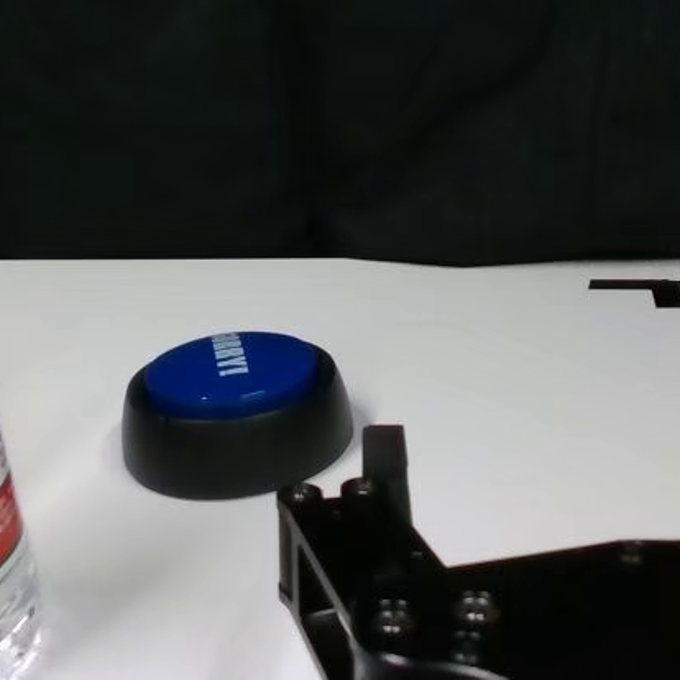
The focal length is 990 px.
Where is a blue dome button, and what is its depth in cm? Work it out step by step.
Position in the image: (232, 375)
Edge pixels: (147, 388), (316, 363)
Size in the image = sqrt((316 - 147)**2 + (388 - 363)**2) = 171 px
True size ~ 6.2 cm
Depth = focal length * true size / size in the image = 990 * 6.2 / 171 = 35.9 cm
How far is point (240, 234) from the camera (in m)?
0.621
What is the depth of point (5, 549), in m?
0.257
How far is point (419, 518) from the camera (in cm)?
32.8
